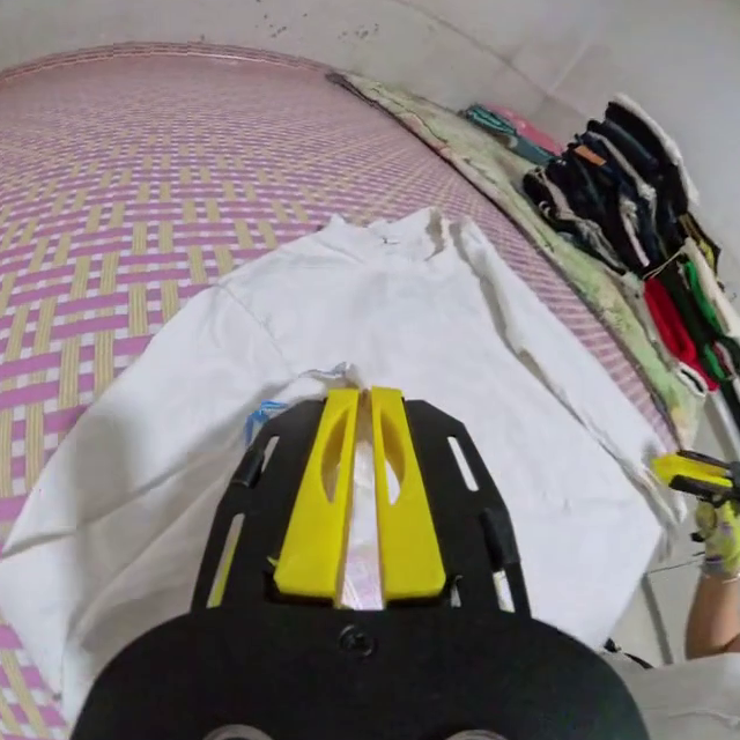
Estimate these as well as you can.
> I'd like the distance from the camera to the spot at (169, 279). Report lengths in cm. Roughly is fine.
It's about 31 cm away.
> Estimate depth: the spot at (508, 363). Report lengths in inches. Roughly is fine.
About 17 in.
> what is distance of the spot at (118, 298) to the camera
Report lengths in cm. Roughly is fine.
I'd estimate 27 cm.
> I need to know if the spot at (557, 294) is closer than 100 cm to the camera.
Yes
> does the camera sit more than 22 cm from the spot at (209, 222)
Yes
